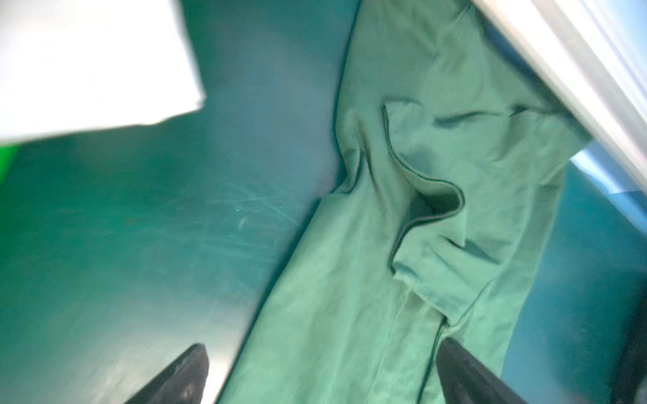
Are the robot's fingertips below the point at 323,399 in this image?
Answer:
no
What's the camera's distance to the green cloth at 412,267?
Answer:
20.9 centimetres
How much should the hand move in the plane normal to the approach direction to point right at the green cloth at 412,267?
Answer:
right: 8.8 centimetres, down: 5.0 centimetres
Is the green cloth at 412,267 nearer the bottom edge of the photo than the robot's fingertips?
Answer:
no
